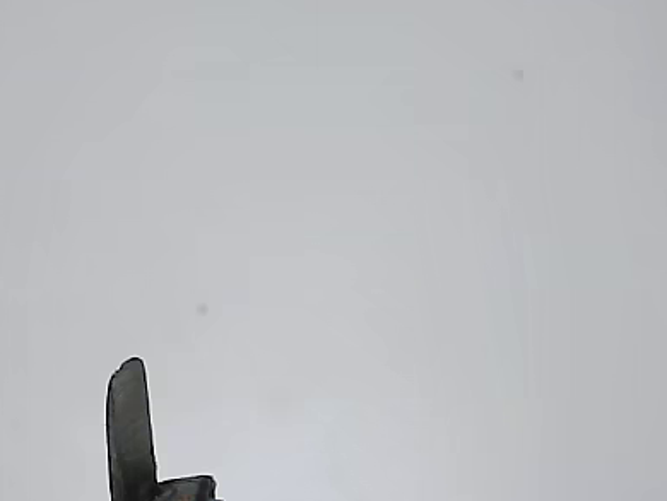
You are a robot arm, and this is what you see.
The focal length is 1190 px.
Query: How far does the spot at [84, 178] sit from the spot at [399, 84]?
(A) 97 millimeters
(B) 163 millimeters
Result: A
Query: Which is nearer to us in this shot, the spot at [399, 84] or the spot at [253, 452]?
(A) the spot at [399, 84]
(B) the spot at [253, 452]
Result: B
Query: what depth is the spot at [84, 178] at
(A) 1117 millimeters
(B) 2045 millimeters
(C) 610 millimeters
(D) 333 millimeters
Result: D
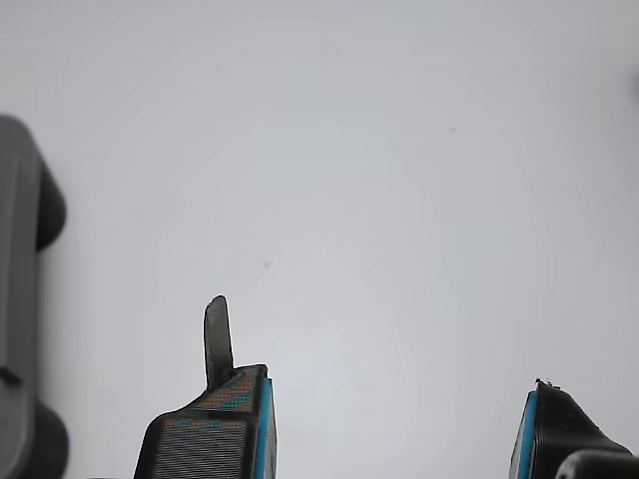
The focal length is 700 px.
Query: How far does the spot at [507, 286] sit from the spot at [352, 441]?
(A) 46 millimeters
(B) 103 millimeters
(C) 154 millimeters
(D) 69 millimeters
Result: B
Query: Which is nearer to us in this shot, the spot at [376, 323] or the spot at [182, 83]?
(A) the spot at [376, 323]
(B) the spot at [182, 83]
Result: A
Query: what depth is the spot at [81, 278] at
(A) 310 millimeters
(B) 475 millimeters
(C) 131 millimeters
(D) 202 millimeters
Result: A
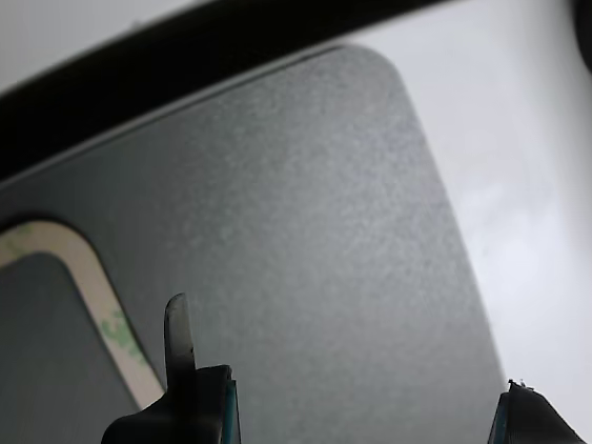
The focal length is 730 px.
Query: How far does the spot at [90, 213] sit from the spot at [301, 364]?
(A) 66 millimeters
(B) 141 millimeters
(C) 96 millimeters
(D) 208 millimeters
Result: C
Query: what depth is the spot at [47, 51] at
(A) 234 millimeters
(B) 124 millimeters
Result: A
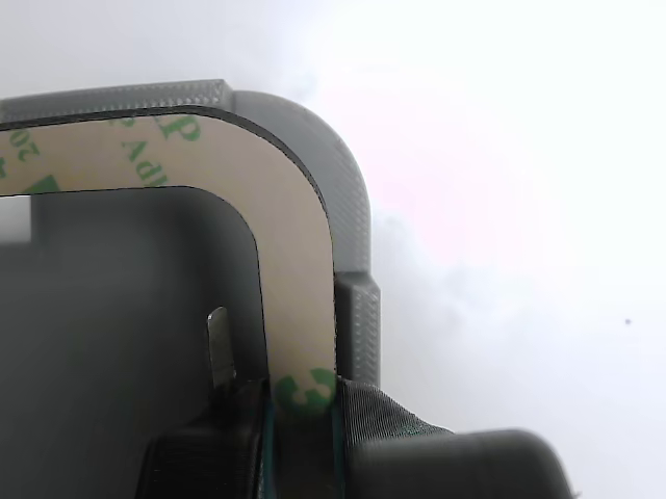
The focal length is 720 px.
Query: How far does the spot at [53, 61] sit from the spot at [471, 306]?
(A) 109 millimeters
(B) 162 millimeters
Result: B
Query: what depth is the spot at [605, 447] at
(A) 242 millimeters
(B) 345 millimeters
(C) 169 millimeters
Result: A
